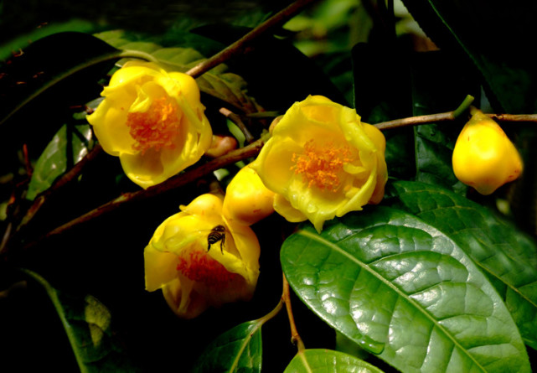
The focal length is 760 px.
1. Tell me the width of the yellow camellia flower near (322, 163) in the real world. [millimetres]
54
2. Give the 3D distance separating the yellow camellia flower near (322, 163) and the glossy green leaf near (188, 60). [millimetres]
106
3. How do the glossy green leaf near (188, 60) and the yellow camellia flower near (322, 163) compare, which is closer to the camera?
yellow camellia flower
